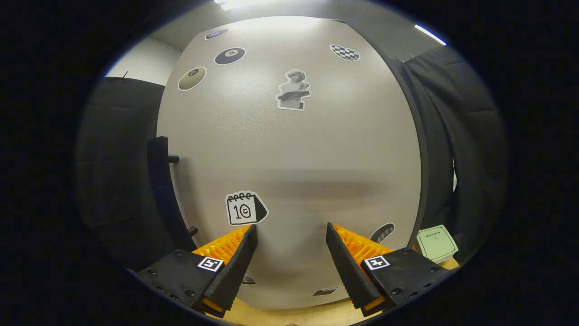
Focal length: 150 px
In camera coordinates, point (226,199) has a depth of 14 cm.
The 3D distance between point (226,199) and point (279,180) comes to 6 cm.
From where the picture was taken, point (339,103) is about 16 cm away.
